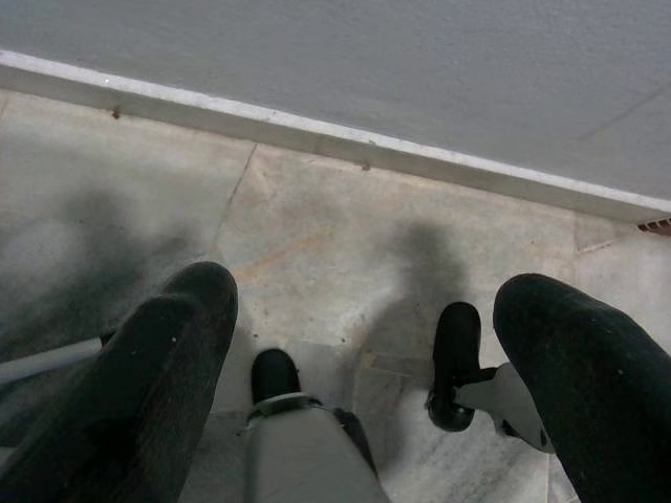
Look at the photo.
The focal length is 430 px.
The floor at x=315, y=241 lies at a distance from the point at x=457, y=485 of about 41 cm.
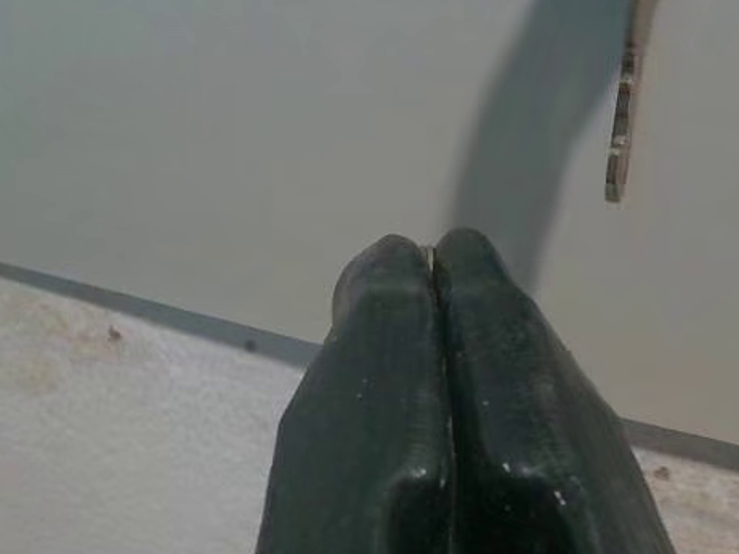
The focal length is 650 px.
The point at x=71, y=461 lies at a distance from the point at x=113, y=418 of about 4 cm.
